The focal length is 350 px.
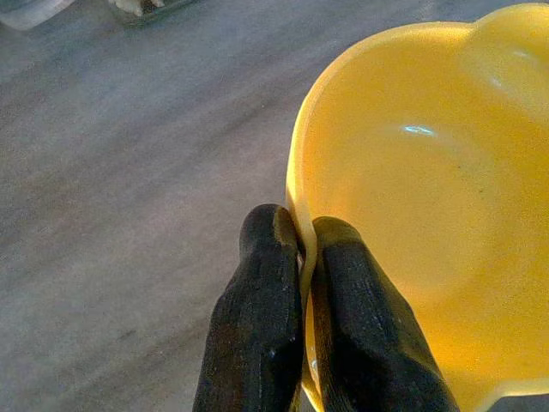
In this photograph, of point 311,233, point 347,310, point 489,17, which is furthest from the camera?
point 489,17

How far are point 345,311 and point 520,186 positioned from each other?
121 millimetres

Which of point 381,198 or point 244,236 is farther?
point 381,198

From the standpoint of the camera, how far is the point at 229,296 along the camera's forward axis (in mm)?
65

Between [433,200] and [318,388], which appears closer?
[318,388]

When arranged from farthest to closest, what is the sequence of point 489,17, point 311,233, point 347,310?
1. point 489,17
2. point 311,233
3. point 347,310

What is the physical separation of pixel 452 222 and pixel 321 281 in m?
0.094

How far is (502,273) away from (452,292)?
21 mm

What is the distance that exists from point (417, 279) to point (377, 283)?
8.3 cm

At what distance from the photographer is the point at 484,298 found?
135 millimetres

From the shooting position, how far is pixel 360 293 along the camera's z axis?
0.064 meters

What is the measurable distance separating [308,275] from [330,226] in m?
0.013

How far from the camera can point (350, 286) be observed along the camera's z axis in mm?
65

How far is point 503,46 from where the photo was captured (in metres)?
0.125

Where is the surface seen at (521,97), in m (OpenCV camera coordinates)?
(0.093, -0.041, 0.132)

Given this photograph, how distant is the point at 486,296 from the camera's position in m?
0.135

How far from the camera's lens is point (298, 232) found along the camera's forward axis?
8.6cm

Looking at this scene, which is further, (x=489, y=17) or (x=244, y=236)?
(x=489, y=17)

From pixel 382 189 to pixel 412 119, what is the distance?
33 mm

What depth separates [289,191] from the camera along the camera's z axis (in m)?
0.090

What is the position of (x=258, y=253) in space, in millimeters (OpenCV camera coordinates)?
(-4, 10, 71)

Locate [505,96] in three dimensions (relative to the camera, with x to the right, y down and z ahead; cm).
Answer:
(8.9, -4.2, 13.5)

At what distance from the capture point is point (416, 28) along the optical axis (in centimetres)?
12.0
